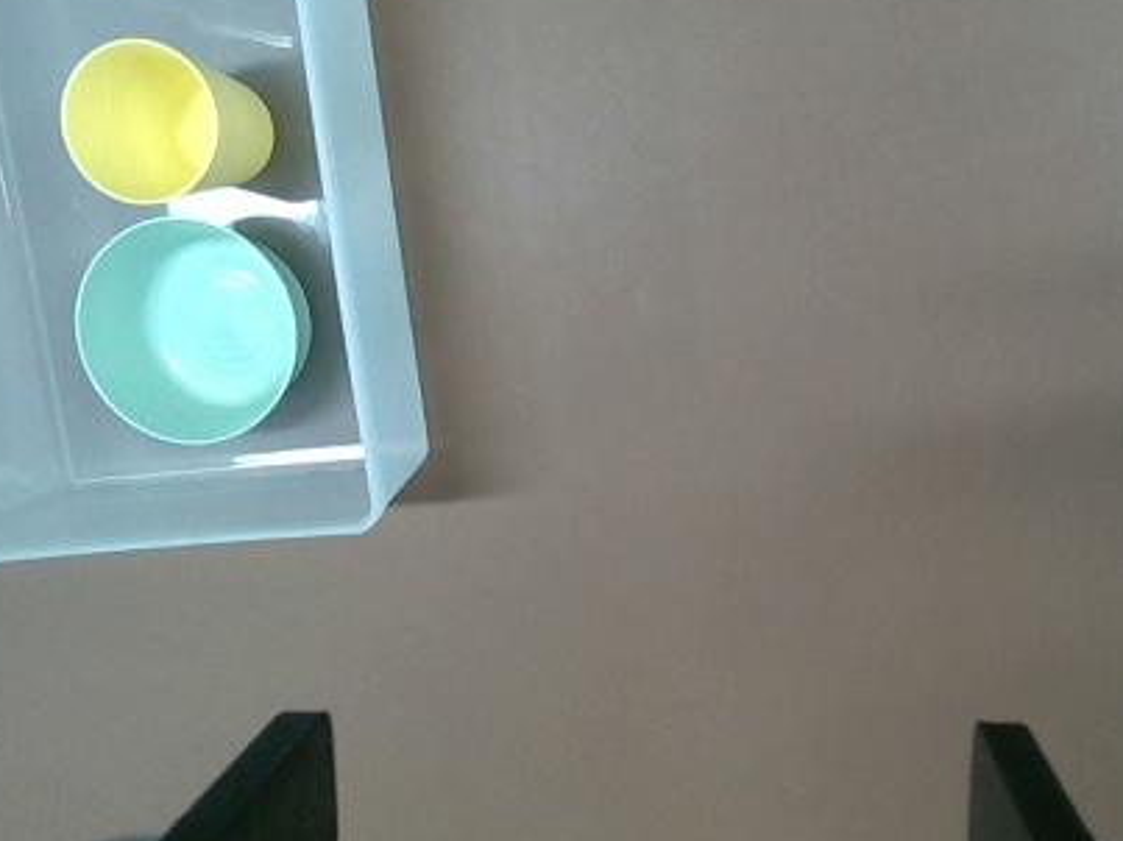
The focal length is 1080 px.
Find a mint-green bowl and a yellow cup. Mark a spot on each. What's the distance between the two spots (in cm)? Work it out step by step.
Mint-green bowl: pixel (193, 324), depth ~ 60.3 cm
Yellow cup: pixel (154, 123), depth ~ 55.6 cm
Gap in the image plane ~ 10.2 cm
Depth gap = 60.3 - 55.6 = 4.7 cm
Straight-line distance = sqrt(gap in the image plane**2 + depth gap**2) = sqrt(10.2**2 + 4.7**2) = 11.2 cm
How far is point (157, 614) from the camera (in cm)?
63.3
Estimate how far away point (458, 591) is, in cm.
62.0
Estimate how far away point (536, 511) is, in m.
0.611
